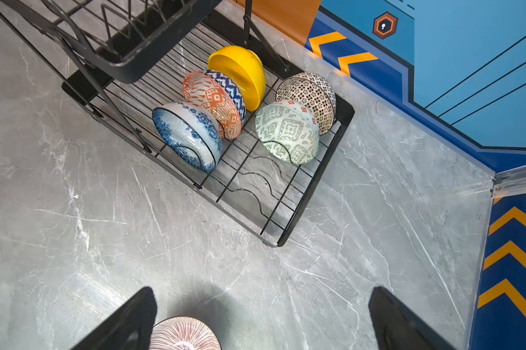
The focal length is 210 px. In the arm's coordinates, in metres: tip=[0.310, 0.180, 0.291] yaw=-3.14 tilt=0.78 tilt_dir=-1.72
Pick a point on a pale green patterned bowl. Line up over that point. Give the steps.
Pale green patterned bowl: at (288, 137)
Spot straight below the gripper: (239, 260)
Error right in the image ≈ 0.088 m
Error up in the image ≈ 0.212 m
Image right, in the arm's axes = (cos(yaw), sin(yaw)) = (cos(-3.14), sin(-3.14)) = (-1.000, -0.002)
Image up, in the arm's axes = (-sin(yaw), cos(yaw)) = (0.002, -1.000)
Move = error right × image right + error up × image up = 0.088 × (-1.000, -0.002) + 0.212 × (0.002, -1.000) = (-0.088, -0.212) m
Goal = tip + move = (0.310, 0.180) + (-0.088, -0.212) = (0.222, -0.032) m
Distance to move = √((-0.088)² + (-0.212)²) = 0.230 m
Lined up before the move (within 0.02 m)? 0.230 ≥ 0.02, so no
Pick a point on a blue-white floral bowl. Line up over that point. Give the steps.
Blue-white floral bowl: at (178, 132)
Spot straight below the gripper: (239, 260)
Error right in the image ≈ -0.113 m
Error up in the image ≈ 0.201 m
Image right, in the arm's axes = (cos(yaw), sin(yaw)) = (cos(-3.14), sin(-3.14)) = (-1.000, -0.002)
Image up, in the arm's axes = (-sin(yaw), cos(yaw)) = (0.002, -1.000)
Move = error right × image right + error up × image up = -0.113 × (-1.000, -0.002) + 0.201 × (0.002, -1.000) = (0.113, -0.201) m
Goal = tip + move = (0.310, 0.180) + (0.113, -0.201) = (0.423, -0.021) m
Distance to move = √(0.113² + (-0.201)²) = 0.231 m
Lined up before the move (within 0.02 m)? 0.231 ≥ 0.02, so no
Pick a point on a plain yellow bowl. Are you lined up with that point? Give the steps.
Plain yellow bowl: at (237, 61)
Spot straight below the gripper: (239, 260)
Error right in the image ≈ -0.017 m
Error up in the image ≈ 0.279 m
Image right, in the arm's axes = (cos(yaw), sin(yaw)) = (cos(-3.14), sin(-3.14)) = (-1.000, -0.002)
Image up, in the arm's axes = (-sin(yaw), cos(yaw)) = (0.002, -1.000)
Move = error right × image right + error up × image up = -0.017 × (-1.000, -0.002) + 0.279 × (0.002, -1.000) = (0.018, -0.279) m
Goal = tip + move = (0.310, 0.180) + (0.018, -0.279) = (0.328, -0.099) m
Distance to move = √(0.018² + (-0.279)²) = 0.280 m
Lined up (within 0.02 m)? 0.280 ≥ 0.02, so no
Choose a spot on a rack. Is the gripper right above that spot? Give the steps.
Rack: at (262, 189)
Spot straight below the gripper: (239, 260)
Error right in the image ≈ 0.038 m
Error up in the image ≈ 0.117 m
Image right, in the arm's axes = (cos(yaw), sin(yaw)) = (cos(-3.14), sin(-3.14)) = (-1.000, -0.002)
Image up, in the arm's axes = (-sin(yaw), cos(yaw)) = (0.002, -1.000)
Move = error right × image right + error up × image up = 0.038 × (-1.000, -0.002) + 0.117 × (0.002, -1.000) = (-0.038, -0.117) m
Goal = tip + move = (0.310, 0.180) + (-0.038, -0.117) = (0.272, 0.063) m
Distance to move = √((-0.038)² + (-0.117)²) = 0.123 m
Lined up (within 0.02 m)? 0.123 ≥ 0.02, so no
